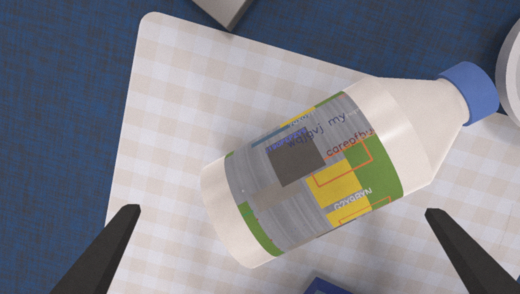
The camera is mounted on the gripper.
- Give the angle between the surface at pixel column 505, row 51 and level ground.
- 80°.
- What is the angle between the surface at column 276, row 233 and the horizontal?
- 14°.
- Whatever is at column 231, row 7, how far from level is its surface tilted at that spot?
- 0°.
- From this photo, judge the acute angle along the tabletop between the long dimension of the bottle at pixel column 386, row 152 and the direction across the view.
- 30°.
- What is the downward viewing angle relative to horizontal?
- 75°.
